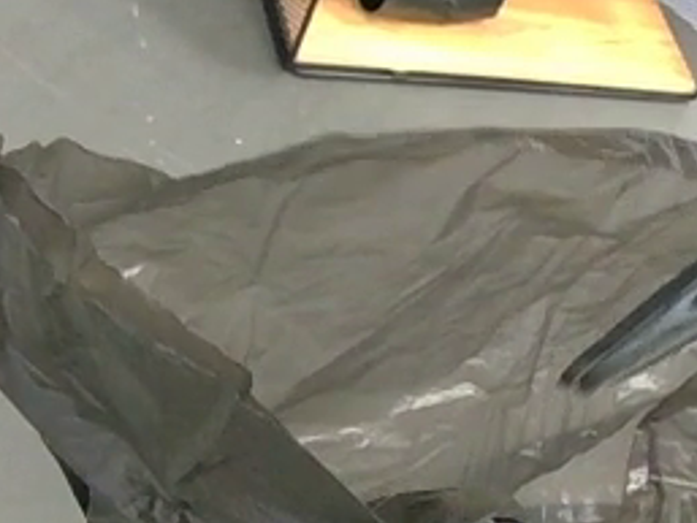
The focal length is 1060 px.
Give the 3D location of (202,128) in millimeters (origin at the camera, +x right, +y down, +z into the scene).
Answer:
(-75, -67, 569)

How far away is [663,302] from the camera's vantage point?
0.140m

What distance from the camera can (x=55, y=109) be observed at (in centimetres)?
54.5

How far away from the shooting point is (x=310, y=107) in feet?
1.982

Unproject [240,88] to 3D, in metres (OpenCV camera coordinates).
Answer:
(-0.057, -0.092, 0.594)

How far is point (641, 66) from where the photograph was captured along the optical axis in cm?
71.0

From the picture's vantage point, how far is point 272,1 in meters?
0.626

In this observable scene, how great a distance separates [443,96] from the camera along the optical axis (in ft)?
2.122

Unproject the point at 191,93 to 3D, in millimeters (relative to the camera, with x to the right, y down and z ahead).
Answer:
(-82, -87, 581)

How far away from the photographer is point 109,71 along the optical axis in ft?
1.871

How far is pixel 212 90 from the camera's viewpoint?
587 mm

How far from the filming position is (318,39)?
2.021 ft

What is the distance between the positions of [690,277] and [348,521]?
2.21 inches

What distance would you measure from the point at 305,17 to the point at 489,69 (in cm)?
12.5
